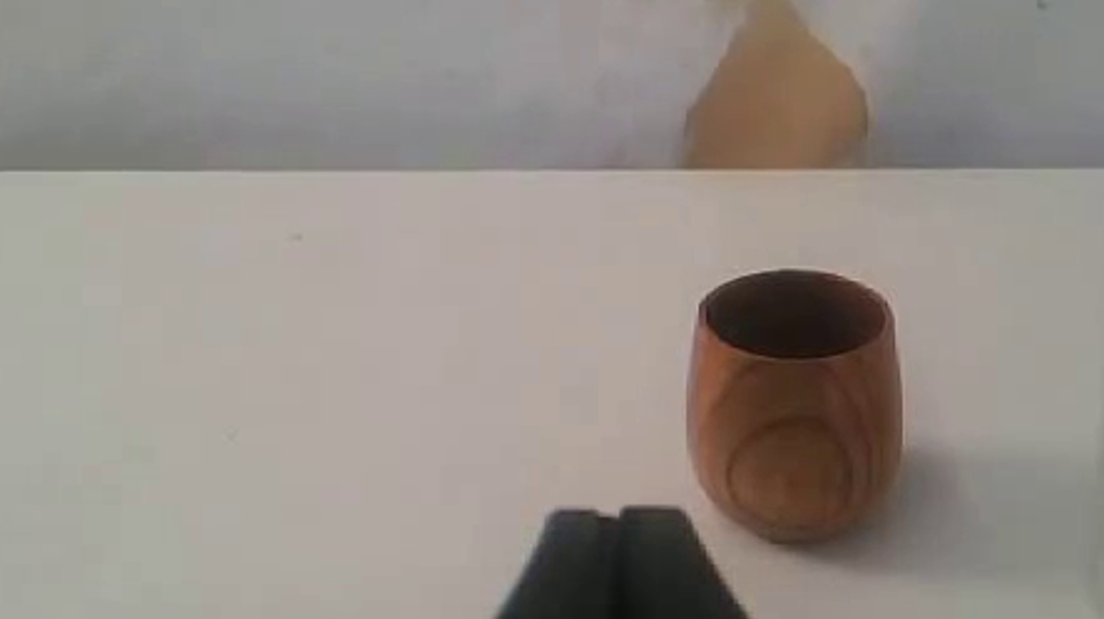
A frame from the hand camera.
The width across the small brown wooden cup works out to 0.072 m.
